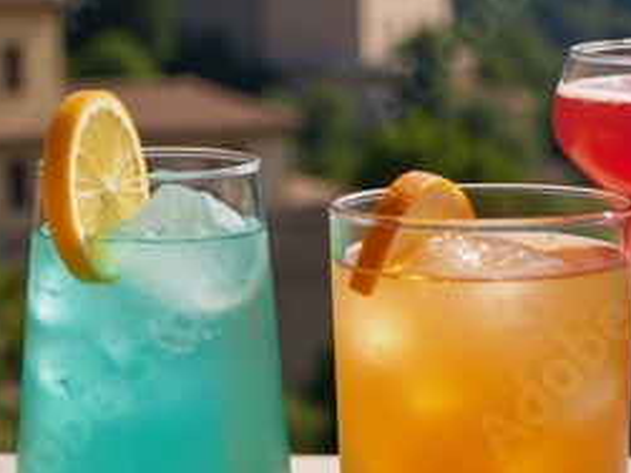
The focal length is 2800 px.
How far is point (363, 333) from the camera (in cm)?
76.9
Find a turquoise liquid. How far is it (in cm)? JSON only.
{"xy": [152, 426], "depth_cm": 77.5}
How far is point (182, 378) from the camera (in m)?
0.775
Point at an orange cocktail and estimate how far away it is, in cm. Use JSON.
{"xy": [483, 411], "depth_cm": 75.3}
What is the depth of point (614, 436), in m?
0.776
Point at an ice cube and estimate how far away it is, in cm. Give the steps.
Position in the image: (481, 257)
Edge pixels: (411, 257), (569, 262)
Span in the image = √((569 − 411)² + (262 − 257)²) = 158 px
Physical span ≈ 4.3 cm
Distance = focal length × physical span ÷ span in the image = 2800 × 4.3 ÷ 158 = 76.2 cm
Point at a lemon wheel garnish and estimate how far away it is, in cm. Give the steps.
Position in the image: (91, 179)
Edge pixels: (84, 280), (96, 91)
Span in the image = √((96 − 84)² + (280 − 91)²) = 189 px
Physical span ≈ 5.1 cm
Distance = focal length × physical span ÷ span in the image = 2800 × 5.1 ÷ 189 = 75.6 cm
